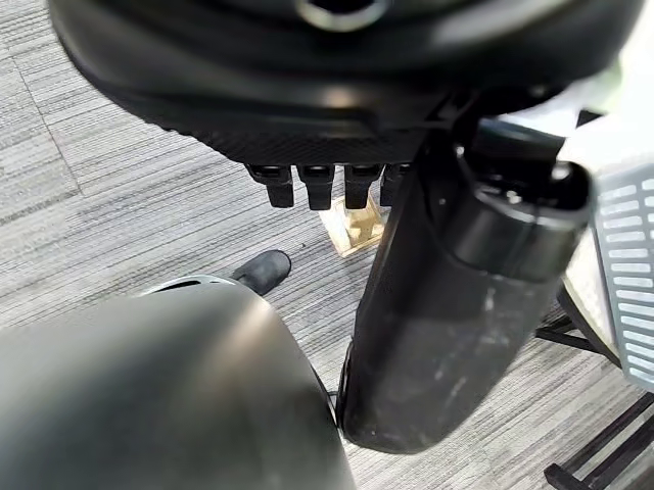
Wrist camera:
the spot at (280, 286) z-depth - 586 millimetres
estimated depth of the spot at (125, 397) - 70 millimetres
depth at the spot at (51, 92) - 501 millimetres
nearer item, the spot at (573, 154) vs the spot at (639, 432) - the spot at (573, 154)
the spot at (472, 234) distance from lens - 50 millimetres
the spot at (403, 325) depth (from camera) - 63 millimetres
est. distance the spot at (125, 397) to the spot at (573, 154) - 370 millimetres
